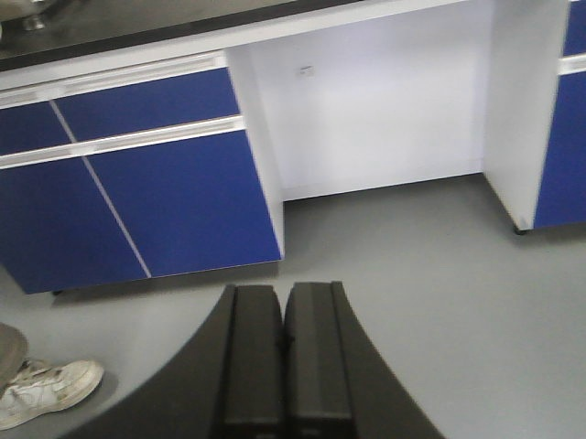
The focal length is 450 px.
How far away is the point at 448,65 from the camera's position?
127.6 cm

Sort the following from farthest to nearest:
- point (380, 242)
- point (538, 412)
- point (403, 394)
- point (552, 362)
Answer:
point (380, 242) > point (552, 362) > point (538, 412) > point (403, 394)

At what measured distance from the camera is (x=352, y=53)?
125.2cm

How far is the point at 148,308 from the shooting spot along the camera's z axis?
1350mm

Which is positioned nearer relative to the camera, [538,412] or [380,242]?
[538,412]

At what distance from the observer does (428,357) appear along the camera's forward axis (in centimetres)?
104.0

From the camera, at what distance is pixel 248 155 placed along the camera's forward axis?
1054 millimetres

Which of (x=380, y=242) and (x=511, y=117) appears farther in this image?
(x=380, y=242)

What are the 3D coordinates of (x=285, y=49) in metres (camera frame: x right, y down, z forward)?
(0.005, -0.414, 1.246)

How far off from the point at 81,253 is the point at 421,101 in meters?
1.07

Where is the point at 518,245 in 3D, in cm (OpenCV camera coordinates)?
(64.5, 12.7, 124.4)

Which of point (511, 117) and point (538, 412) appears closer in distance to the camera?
point (538, 412)

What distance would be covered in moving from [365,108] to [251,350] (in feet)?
4.34

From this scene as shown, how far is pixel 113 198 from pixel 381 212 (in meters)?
0.82

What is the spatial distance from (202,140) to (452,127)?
802mm

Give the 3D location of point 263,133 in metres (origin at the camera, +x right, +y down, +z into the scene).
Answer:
(-0.056, -0.187, 1.265)

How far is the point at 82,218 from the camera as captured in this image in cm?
117.1

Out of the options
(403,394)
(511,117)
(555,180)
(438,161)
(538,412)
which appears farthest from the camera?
(438,161)

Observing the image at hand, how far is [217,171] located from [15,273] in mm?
704

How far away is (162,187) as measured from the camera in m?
1.11

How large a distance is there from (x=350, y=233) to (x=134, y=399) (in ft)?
4.48

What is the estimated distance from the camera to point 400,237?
4.462 ft

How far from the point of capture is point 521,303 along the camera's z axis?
3.604 ft
